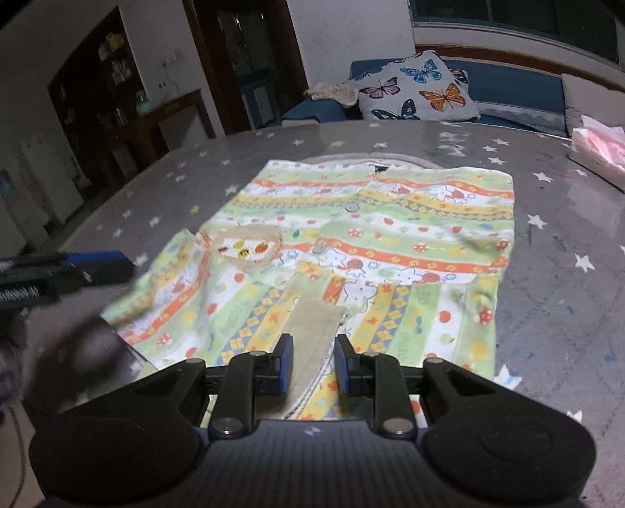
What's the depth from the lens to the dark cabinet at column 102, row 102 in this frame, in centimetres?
Approximately 288.4 cm.

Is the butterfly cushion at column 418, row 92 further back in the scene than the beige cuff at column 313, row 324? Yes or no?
Yes.

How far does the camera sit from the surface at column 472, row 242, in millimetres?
Depth: 221 mm.

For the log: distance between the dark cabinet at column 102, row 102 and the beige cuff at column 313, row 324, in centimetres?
About 483.7 cm.

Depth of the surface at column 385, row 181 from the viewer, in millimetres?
About 328 mm from the camera.

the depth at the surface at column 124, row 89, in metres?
It's roughly 2.228 m from the lens.

